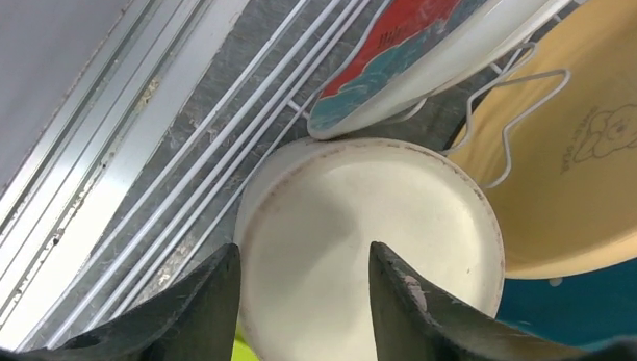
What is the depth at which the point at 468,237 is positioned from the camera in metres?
0.17

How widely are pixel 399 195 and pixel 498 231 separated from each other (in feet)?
0.14

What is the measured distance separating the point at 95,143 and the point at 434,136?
22.8cm

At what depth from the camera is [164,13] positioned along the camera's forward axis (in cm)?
30.8

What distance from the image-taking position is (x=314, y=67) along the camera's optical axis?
30.7 cm

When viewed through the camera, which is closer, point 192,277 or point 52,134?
point 192,277

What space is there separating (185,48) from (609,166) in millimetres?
254

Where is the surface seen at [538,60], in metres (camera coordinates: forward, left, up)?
(0.287, -0.138, 0.075)

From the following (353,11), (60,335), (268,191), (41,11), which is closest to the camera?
(268,191)

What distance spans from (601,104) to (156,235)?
262mm

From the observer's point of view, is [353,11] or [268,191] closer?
[268,191]

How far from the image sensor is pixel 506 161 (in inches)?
9.55

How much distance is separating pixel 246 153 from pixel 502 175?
0.16 m

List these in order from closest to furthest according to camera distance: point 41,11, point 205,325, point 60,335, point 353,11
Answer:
1. point 205,325
2. point 41,11
3. point 60,335
4. point 353,11

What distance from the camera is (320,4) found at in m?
0.31

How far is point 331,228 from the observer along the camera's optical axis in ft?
0.53

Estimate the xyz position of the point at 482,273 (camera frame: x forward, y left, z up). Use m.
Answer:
(0.171, -0.062, -0.035)

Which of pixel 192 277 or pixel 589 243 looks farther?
pixel 589 243

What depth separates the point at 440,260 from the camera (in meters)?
0.17

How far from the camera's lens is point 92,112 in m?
0.29

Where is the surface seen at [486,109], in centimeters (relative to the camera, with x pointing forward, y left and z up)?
(29.4, -10.8, 4.5)

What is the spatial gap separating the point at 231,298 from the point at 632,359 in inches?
4.18

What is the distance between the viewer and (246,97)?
0.30 metres
